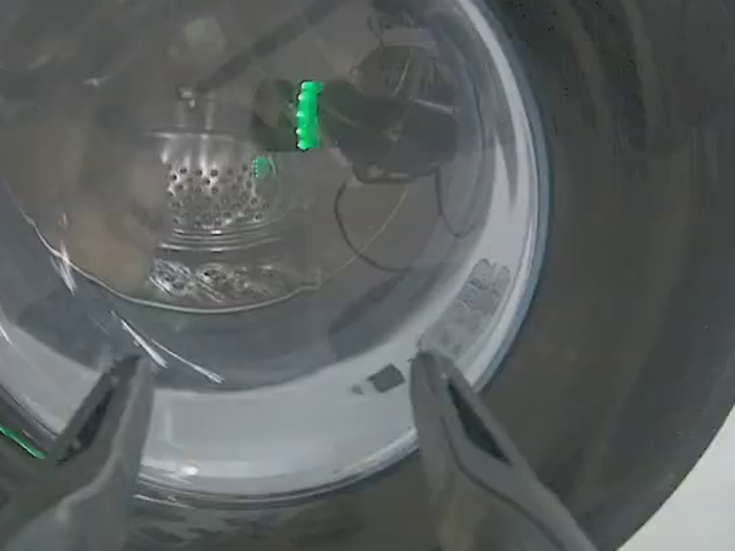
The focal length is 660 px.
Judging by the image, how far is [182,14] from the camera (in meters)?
0.35

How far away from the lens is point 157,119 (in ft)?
1.21

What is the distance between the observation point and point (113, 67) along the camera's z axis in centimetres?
35.2

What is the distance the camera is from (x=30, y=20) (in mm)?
324

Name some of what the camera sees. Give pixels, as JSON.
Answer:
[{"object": "steel drum", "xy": [210, 191]}]

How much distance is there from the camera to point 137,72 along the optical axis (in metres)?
0.36

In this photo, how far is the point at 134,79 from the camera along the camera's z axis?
0.36m

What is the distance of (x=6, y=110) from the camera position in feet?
1.12

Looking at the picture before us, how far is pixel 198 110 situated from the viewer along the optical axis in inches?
14.62
